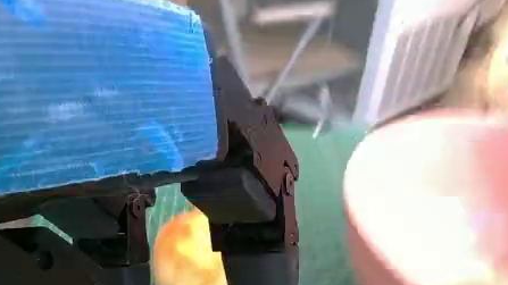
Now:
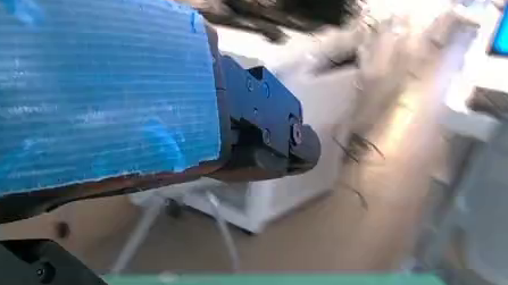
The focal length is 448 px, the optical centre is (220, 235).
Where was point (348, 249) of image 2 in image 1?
hidden
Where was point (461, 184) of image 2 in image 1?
out of view
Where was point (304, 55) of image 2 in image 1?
out of view
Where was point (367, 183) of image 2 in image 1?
[493, 80]
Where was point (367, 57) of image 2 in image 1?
out of view
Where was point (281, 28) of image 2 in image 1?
out of view
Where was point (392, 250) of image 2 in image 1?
out of view
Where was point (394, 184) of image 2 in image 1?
out of view
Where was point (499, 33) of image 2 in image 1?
out of view
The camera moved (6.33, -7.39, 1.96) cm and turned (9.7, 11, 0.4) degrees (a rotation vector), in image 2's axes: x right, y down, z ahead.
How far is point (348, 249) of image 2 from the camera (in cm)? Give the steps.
Same point in image 1: hidden, so can't triangulate
Depth ≈ 163.3 cm
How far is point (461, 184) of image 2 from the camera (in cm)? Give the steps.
Same point in image 1: out of view, so can't triangulate
Depth ≈ 88.8 cm
